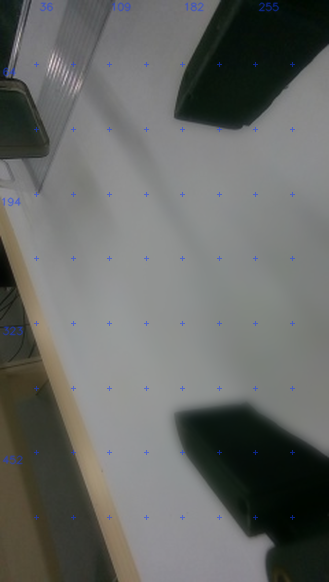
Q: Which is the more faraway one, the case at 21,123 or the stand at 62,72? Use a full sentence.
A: Between the stand at 62,72 and the case at 21,123, the one that lies farther from the camera is the stand.
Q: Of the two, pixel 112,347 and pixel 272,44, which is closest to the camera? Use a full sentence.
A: Of pixel 112,347 and pixel 272,44, nearest the camera position is pixel 272,44.
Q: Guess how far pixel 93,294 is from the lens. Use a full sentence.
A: The camera depth at pixel 93,294 is 34.4 centimetres.
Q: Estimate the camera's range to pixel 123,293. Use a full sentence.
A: The distance between the lens and pixel 123,293 is 30.6 centimetres.
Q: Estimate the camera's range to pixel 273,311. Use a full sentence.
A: Pixel 273,311 has a depth from the camera of 19.5 centimetres.
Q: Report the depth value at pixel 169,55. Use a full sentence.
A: Along the camera's viewing axis, pixel 169,55 is 25.3 centimetres out.
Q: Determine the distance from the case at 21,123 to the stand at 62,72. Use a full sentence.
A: The 3D distance between the case at 21,123 and the stand at 62,72 comes to 19.9 centimetres.
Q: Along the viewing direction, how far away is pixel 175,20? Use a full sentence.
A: In this image, the depth of pixel 175,20 is roughly 24.7 centimetres.
